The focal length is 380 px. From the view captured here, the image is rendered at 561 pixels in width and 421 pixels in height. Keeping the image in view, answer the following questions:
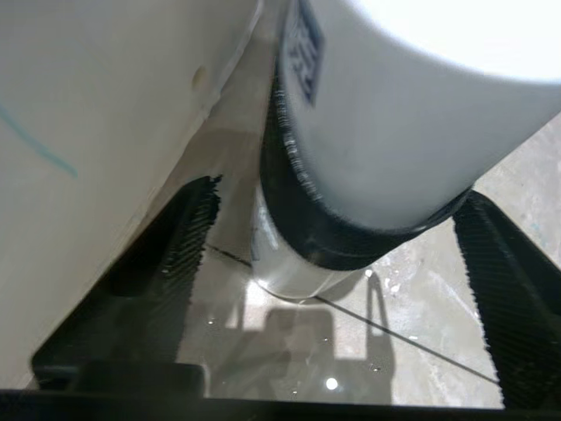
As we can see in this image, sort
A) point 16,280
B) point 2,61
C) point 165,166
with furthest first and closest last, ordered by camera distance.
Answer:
1. point 165,166
2. point 16,280
3. point 2,61

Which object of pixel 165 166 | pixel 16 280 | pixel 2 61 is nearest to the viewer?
pixel 2 61

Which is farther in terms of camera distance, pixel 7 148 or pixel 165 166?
pixel 165 166

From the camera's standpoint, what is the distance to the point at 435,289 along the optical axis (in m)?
0.248

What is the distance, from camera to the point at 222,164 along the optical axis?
0.259m

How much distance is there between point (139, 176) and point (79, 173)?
0.165 feet

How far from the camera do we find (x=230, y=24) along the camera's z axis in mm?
251

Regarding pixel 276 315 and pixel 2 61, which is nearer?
pixel 2 61

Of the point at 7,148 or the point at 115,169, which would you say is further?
the point at 115,169

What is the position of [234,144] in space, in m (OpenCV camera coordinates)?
(-0.031, -0.046, 0.264)

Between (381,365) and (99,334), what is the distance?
200mm

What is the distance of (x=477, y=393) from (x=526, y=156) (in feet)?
0.606

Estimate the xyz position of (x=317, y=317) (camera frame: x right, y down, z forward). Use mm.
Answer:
(23, 67, 235)

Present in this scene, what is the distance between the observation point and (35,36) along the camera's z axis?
0.127 metres

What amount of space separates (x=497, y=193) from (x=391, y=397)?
0.167m

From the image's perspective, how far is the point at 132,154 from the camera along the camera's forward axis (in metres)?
0.212

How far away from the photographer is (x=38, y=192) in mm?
161

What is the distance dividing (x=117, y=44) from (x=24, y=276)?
112 millimetres

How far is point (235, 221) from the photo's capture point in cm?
24.7

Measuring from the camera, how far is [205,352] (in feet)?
0.730

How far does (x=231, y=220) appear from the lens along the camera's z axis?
0.247 meters

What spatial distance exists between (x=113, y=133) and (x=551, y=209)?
0.307 metres

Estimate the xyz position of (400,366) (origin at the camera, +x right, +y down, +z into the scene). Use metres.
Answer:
(0.075, 0.097, 0.231)
